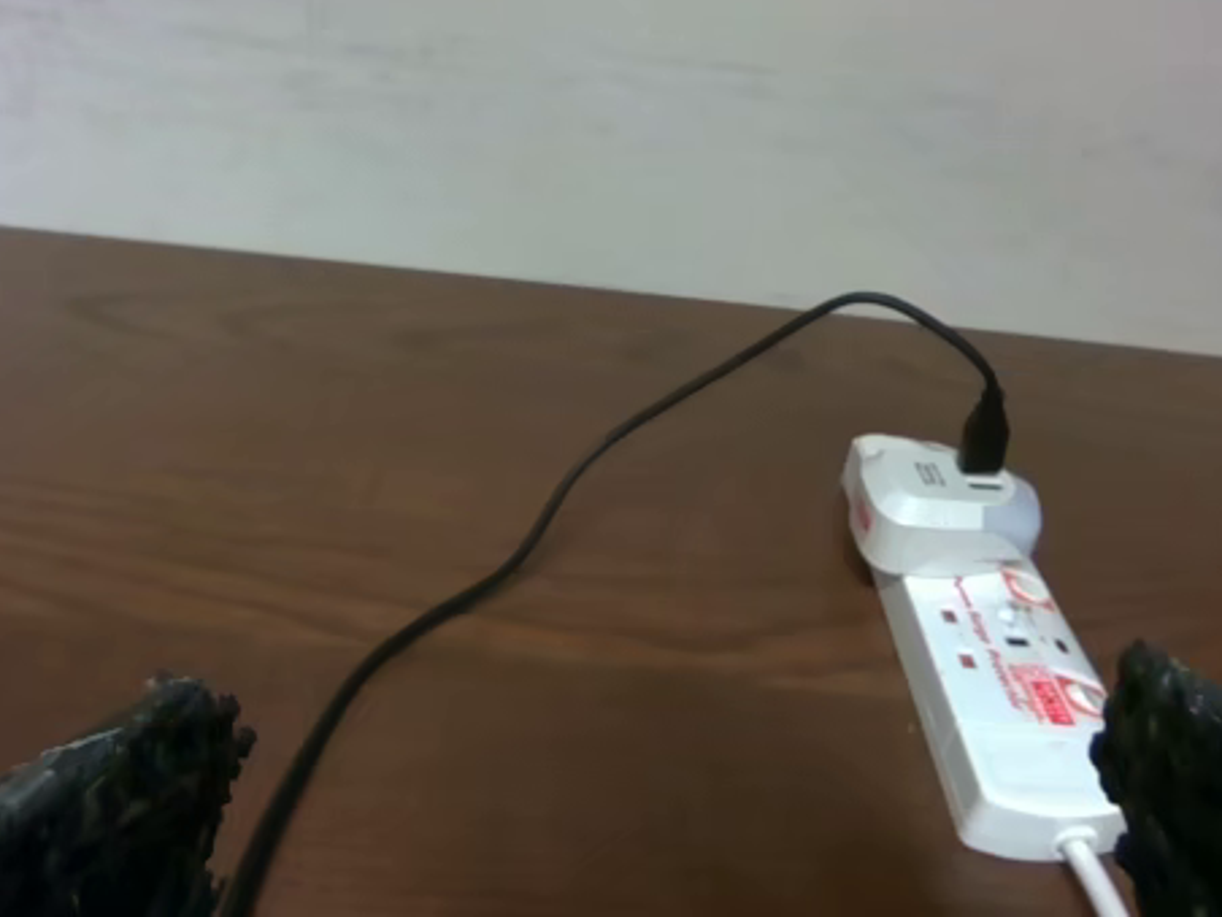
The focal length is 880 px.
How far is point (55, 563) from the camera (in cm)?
34.6
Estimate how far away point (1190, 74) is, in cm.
54.6
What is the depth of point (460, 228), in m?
0.608
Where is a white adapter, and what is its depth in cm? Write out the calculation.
Position in the image: (947, 526)
Opposite edges: (918, 443), (1064, 856)
Apparent size = sqrt((1064 - 918)^2 + (856 - 443)^2) = 438 px
Real size: about 16.0 cm
Distance = focal length * real size / apparent size = 880 * 16.0 / 438 = 32.1 cm
